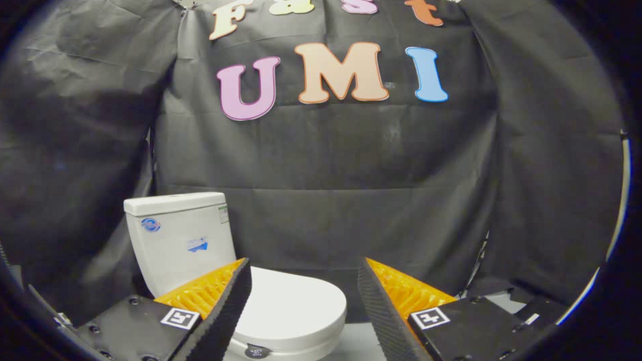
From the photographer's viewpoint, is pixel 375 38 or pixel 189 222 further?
pixel 375 38

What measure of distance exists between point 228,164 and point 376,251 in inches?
28.62

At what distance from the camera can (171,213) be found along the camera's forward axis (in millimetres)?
481

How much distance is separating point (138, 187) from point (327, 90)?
2.993 feet

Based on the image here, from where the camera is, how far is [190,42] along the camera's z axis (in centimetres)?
78.8

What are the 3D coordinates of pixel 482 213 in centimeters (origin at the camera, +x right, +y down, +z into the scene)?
(70.7, 16.8, 76.6)

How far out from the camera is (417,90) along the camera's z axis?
745 mm

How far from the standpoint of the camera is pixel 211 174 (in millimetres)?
858

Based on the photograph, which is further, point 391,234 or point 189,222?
point 391,234

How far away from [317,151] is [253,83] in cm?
42.9

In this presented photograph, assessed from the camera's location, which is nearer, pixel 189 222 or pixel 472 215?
pixel 189 222

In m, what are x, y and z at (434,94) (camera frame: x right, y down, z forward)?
(0.458, -0.389, 0.736)

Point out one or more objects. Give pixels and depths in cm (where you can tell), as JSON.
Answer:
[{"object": "toilet", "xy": [252, 305]}, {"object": "black cloth wall", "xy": [347, 169], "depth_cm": 81.7}]

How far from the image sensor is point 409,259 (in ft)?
2.662

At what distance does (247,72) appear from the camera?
80.4 centimetres

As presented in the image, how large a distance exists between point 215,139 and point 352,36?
0.773 metres

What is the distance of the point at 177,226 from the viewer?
49.1cm

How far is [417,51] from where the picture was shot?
2.349 ft
